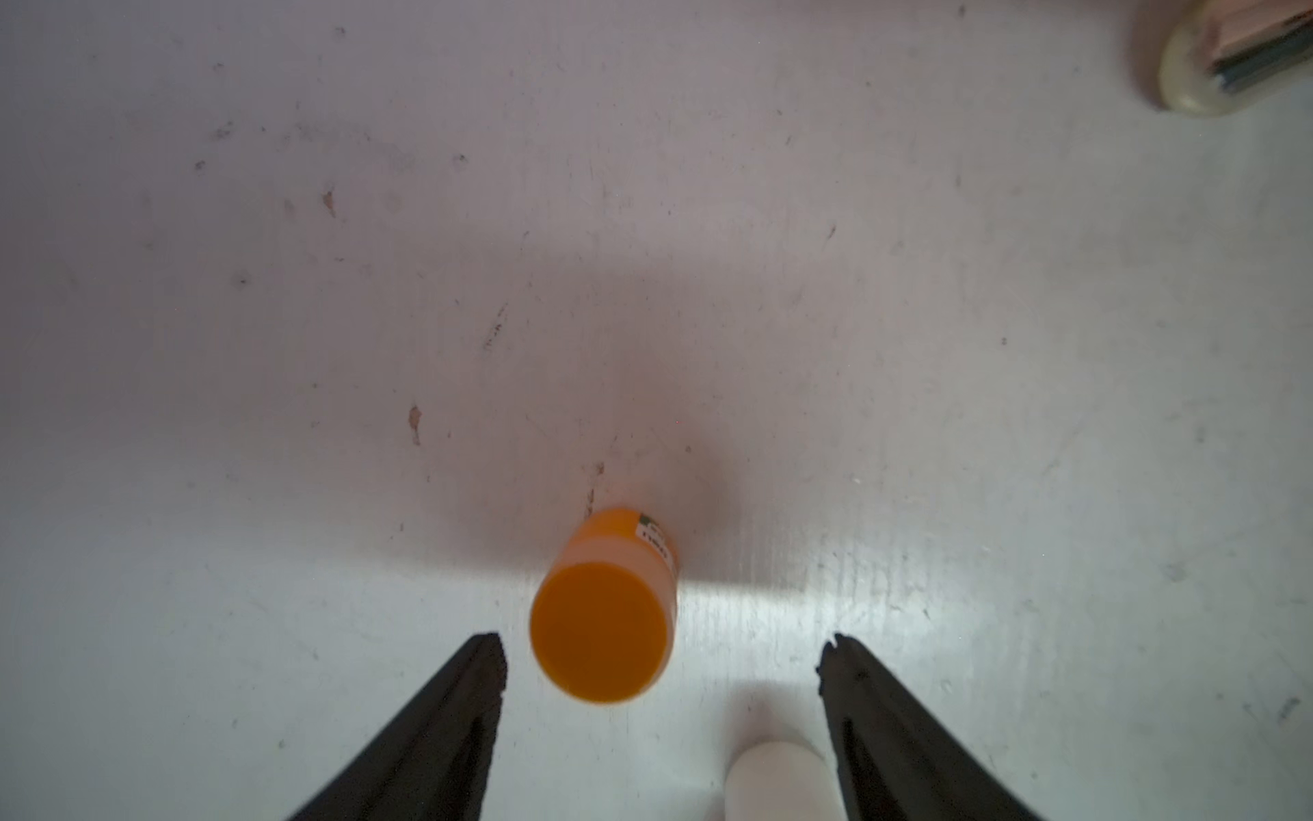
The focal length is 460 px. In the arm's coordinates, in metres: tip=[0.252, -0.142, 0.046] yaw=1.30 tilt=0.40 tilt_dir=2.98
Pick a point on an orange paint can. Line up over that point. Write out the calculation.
Orange paint can: at (604, 605)
Going straight down, the gripper lands at: (662, 639)
Offset right in the image ≈ -0.014 m
Offset up in the image ≈ 0.008 m
Image right, in the arm's axes = (cos(yaw), sin(yaw)) = (cos(1.30), sin(1.30)) = (0.267, 0.964)
Image up, in the arm's axes = (-sin(yaw), cos(yaw)) = (-0.964, 0.267)
Move = offset right × image right + offset up × image up = -0.014 × (0.267, 0.964) + 0.008 × (-0.964, 0.267) = (-0.011, -0.011) m
Goal = tip + move = (0.252, -0.142) + (-0.011, -0.011) = (0.241, -0.153) m
Length of the move = √((-0.011)² + (-0.011)²) = 0.016 m
Lined up before moving (within 0.02 m)? 0.016 < 0.02, so yes
